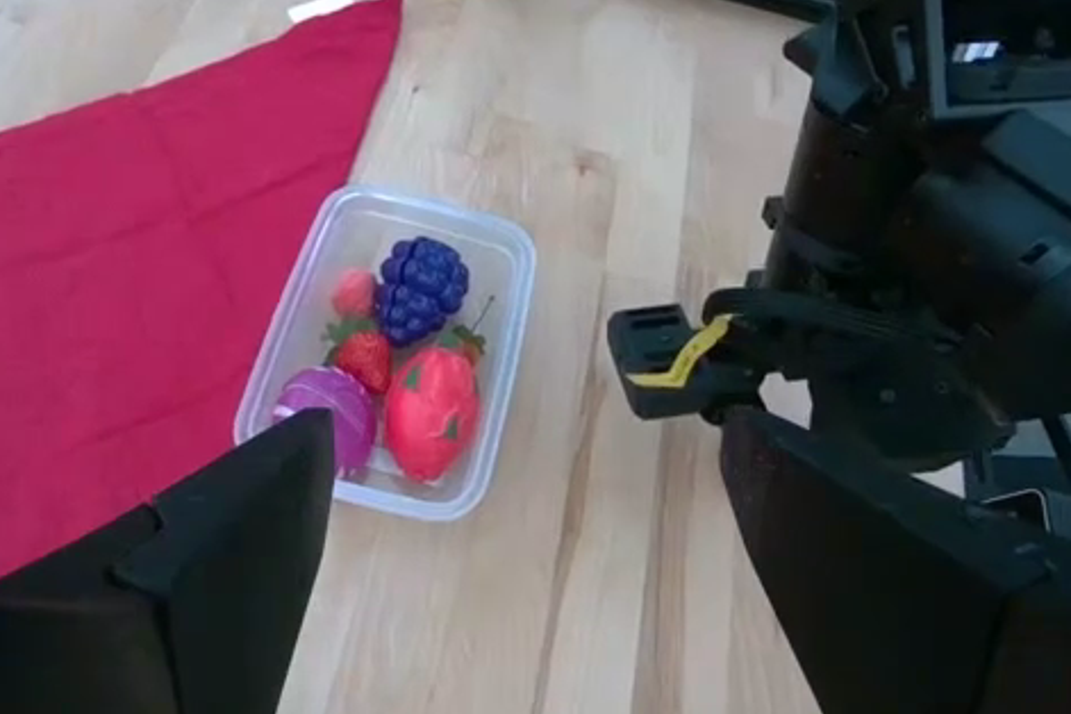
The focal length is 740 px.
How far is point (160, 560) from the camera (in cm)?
6.3
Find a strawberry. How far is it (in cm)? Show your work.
Position in the image: (362, 349)
Opposite edges: (328, 357), (389, 357)
Apparent span = 389 - 328 = 61 px
Physical span ~ 3.3 cm
Distance = focal length * physical span / apparent span = 740 * 3.3 / 61 = 40.0 cm
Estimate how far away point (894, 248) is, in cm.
23.7
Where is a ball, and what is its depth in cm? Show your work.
Position in the image: (321, 387)
Opposite edges: (289, 380), (371, 447)
Apparent span = sqrt((371 - 289)**2 + (447 - 380)**2) = 106 px
Physical span ~ 5.2 cm
Distance = focal length * physical span / apparent span = 740 * 5.2 / 106 = 36.3 cm
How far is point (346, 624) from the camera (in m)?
0.35
